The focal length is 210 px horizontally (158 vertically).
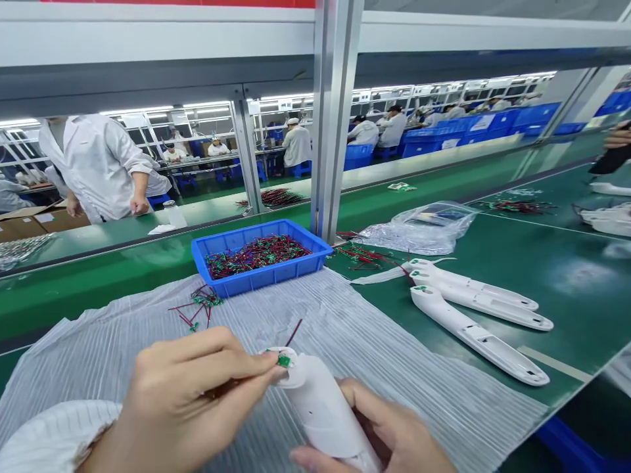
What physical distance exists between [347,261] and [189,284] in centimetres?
33.0

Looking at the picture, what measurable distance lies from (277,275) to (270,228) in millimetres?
171

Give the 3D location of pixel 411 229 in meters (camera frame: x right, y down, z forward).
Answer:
(0.186, -0.021, 0.532)

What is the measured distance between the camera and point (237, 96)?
0.475m

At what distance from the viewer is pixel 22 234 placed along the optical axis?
37.43 inches

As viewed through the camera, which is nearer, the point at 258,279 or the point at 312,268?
the point at 258,279

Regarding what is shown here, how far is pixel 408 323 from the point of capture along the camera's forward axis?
1.166 feet

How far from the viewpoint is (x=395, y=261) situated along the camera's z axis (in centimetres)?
49.4

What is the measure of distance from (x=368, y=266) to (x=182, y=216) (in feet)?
1.924

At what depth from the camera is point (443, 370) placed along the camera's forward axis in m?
0.300

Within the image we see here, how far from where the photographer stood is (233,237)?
454 millimetres

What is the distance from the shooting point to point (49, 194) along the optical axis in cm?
208.9

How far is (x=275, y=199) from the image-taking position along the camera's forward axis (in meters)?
0.814

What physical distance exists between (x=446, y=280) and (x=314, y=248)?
0.679 feet

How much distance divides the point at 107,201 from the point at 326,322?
112.1 cm

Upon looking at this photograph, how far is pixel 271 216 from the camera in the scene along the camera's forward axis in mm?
771

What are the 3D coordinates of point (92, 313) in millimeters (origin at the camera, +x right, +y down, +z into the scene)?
(-367, 181, 252)

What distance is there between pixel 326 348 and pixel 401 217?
392 millimetres

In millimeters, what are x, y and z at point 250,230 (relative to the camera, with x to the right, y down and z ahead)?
(-147, -19, 472)
